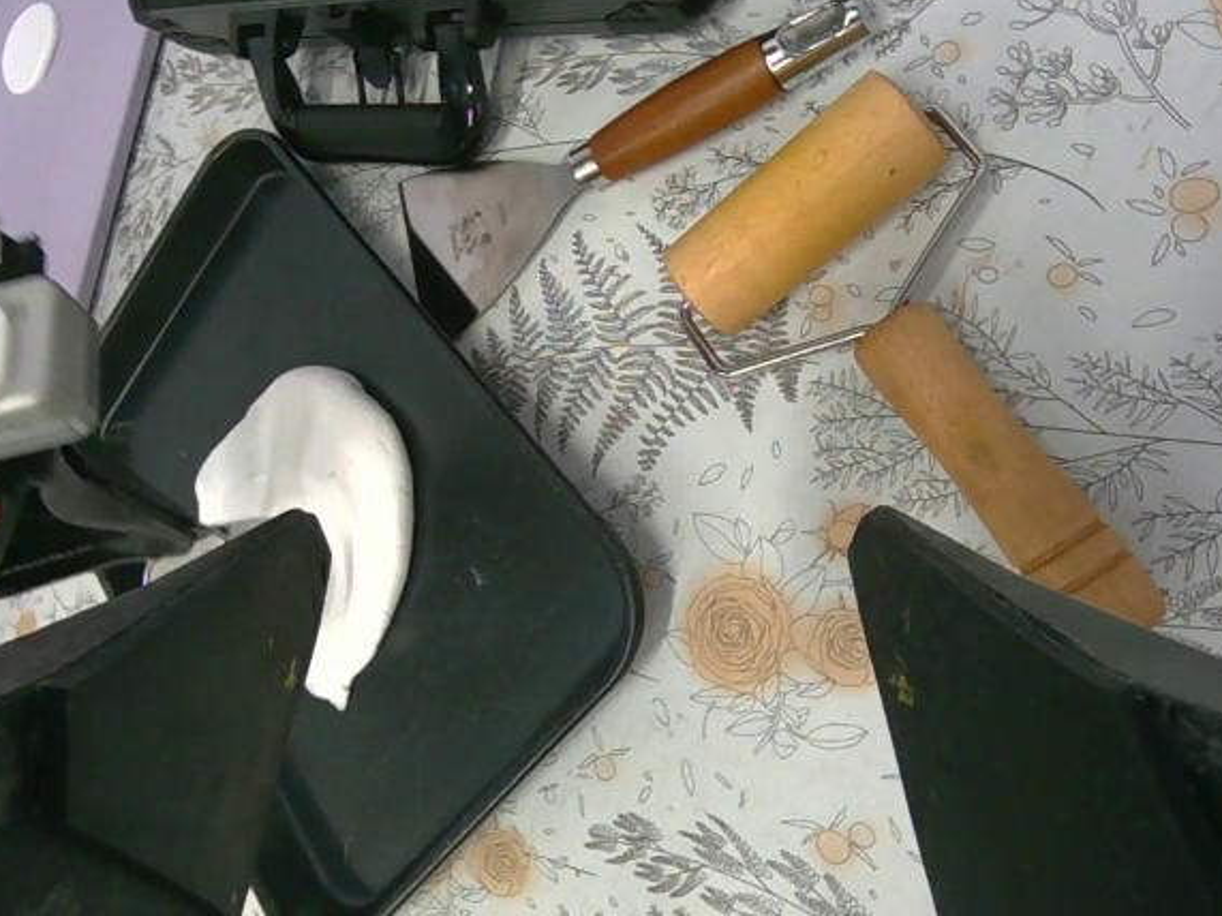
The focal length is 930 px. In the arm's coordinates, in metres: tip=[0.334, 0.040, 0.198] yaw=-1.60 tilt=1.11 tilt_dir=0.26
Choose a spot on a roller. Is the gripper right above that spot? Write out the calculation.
Roller: pixel (865, 155)
Going straight down, the gripper lands at: (878, 541)
Offset right in the picture ≈ 0.011 m
Offset up in the picture ≈ 0.120 m
Picture right, in the arm's axes = (cos(yaw), sin(yaw)) = (cos(-1.60), sin(-1.60)) = (-0.029, -1.000)
Picture up, in the arm's axes = (-sin(yaw), cos(yaw)) = (1.000, -0.029)
Move = offset right * picture right + offset up * picture up = 0.011 * (-0.029, -1.000) + 0.120 * (1.000, -0.029) = (0.120, -0.014) m
New position = tip + move = (0.334, 0.040) + (0.120, -0.014) = (0.454, 0.026) m
Length of the move = sqrt(0.120^2 + (-0.014)^2) = 0.121 m
Lined up (within 0.02 m)? 0.121 >= 0.02, so no
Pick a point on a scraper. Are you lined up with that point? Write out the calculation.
Scraper: pixel (486, 208)
Going straight down, the gripper lands at: (878, 541)
Offset right in the picture ≈ -0.160 m
Offset up in the picture ≈ 0.147 m
Picture right, in the arm's axes = (cos(yaw), sin(yaw)) = (cos(-1.60), sin(-1.60)) = (-0.029, -1.000)
Picture up, in the arm's axes = (-sin(yaw), cos(yaw)) = (1.000, -0.029)
Move = offset right * picture right + offset up * picture up = -0.160 * (-0.029, -1.000) + 0.147 * (1.000, -0.029) = (0.152, 0.156) m
New position = tip + move = (0.334, 0.040) + (0.152, 0.156) = (0.486, 0.196) m
Length of the move = sqrt(0.152^2 + 0.156^2) = 0.218 m
Lined up (within 0.02 m)? 0.218 >= 0.02, so no
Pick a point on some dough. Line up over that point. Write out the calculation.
Dough: pixel (309, 456)
Going straight down, the gripper lands at: (878, 541)
Offset right in the picture ≈ -0.257 m
Offset up in the picture ≈ 0.042 m
Picture right, in the arm's axes = (cos(yaw), sin(yaw)) = (cos(-1.60), sin(-1.60)) = (-0.029, -1.000)
Picture up, in the arm's axes = (-sin(yaw), cos(yaw)) = (1.000, -0.029)
Move = offset right * picture right + offset up * picture up = -0.257 * (-0.029, -1.000) + 0.042 * (1.000, -0.029) = (0.049, 0.256) m
New position = tip + move = (0.334, 0.040) + (0.049, 0.256) = (0.383, 0.296) m
Length of the move = sqrt(0.049^2 + 0.256^2) = 0.261 m
Lined up before the move (within 0.02 m)? 0.261 >= 0.02, so no
